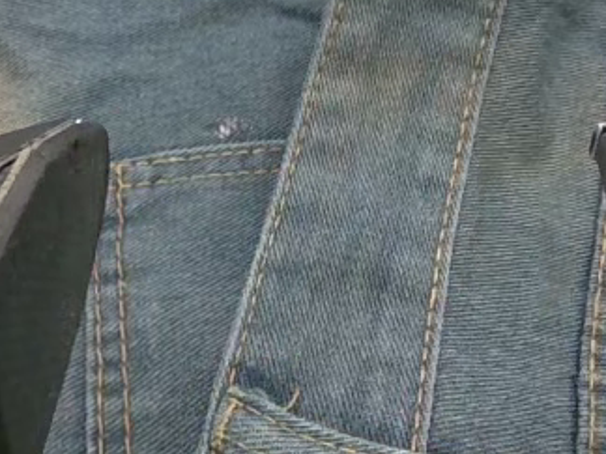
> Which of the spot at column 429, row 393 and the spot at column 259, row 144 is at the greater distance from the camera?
The spot at column 259, row 144.
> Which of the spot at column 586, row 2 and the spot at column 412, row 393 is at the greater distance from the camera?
The spot at column 586, row 2.
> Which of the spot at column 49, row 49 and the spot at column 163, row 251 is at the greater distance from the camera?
The spot at column 49, row 49.
